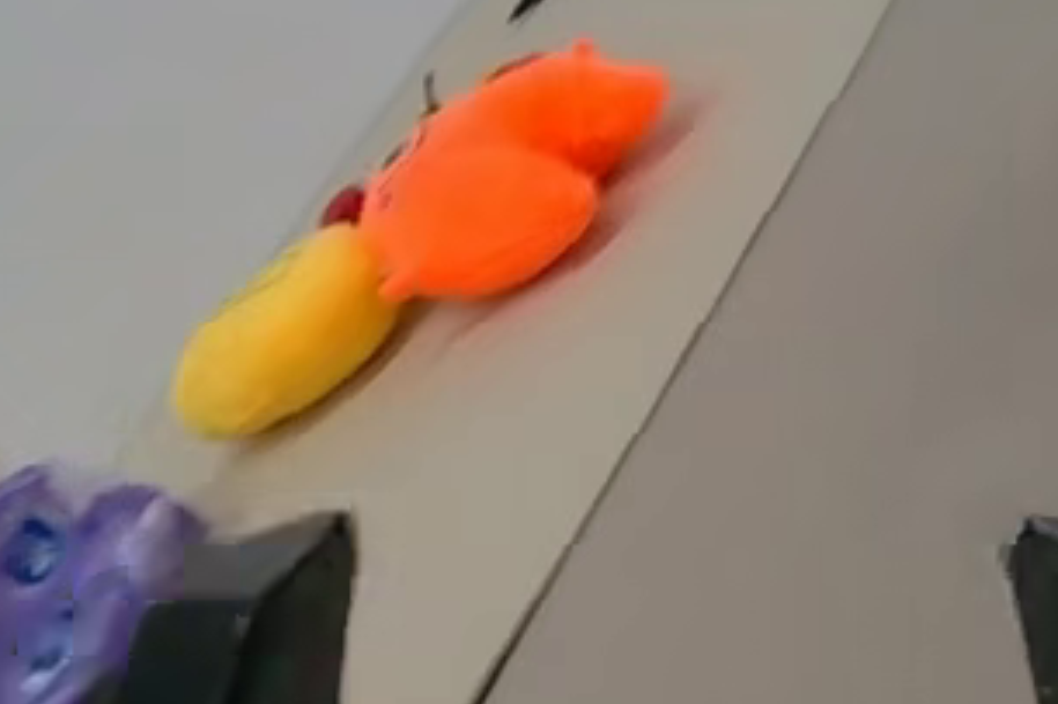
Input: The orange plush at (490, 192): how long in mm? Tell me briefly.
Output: 106 millimetres or so.
